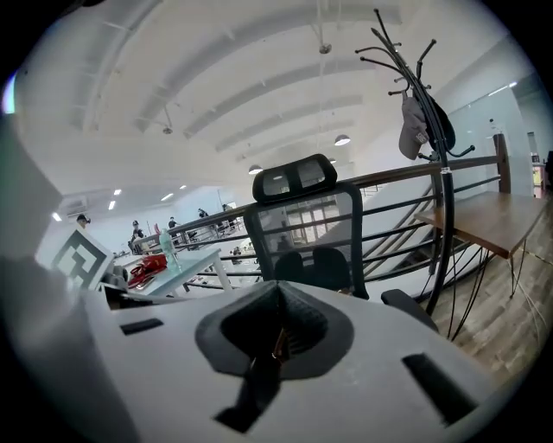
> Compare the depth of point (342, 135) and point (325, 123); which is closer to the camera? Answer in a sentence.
Checking point (342, 135) against point (325, 123), the one with less depth is point (342, 135).
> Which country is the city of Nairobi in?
Nairobi is in Kenya.
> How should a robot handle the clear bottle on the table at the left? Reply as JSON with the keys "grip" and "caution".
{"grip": "hold it gently around the body and keep it upright", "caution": "avoid squeezing hard or tipping it"}
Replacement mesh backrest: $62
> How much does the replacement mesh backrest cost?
$62
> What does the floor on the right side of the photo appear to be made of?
Wood or wood-look planks
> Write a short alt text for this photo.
Fisheye view of a bright, open office
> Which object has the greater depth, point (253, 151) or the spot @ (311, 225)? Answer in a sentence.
Comparing point (253, 151) with the spot @ (311, 225), the object at greater depth is point (253, 151).
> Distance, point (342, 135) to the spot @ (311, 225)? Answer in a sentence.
Measured point to point, point (342, 135) and the spot @ (311, 225) are 12.9 feet apart.
